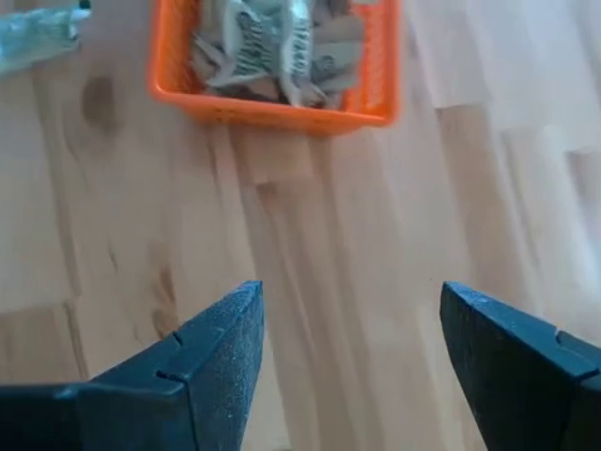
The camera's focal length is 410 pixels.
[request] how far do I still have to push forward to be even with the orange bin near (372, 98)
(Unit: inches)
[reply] 4.9 in.
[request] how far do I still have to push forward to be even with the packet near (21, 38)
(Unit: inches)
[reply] 5.4 in.
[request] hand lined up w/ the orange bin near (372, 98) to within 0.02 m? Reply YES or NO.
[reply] NO.
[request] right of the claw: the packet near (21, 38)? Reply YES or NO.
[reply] NO.
